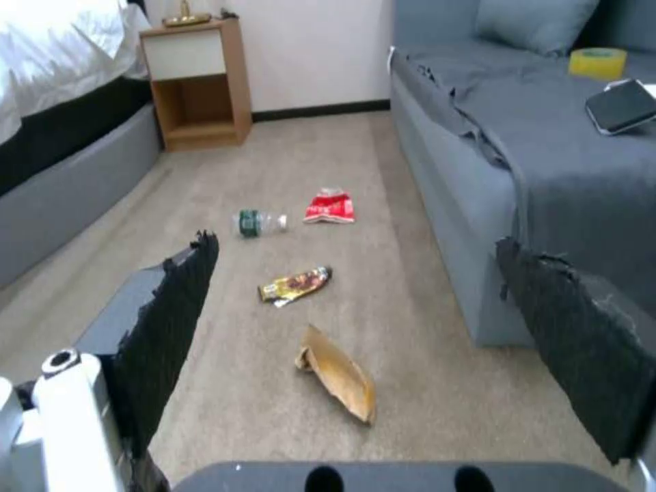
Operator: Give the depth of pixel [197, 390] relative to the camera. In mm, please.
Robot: 684 mm
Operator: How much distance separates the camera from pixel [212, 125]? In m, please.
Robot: 1.773 m
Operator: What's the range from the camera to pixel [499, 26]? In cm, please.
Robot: 134.6 cm
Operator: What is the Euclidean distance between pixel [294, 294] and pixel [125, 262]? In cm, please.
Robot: 58.0 cm
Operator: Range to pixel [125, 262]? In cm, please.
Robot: 103.6 cm
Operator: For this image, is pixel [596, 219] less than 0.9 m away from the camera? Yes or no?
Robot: yes
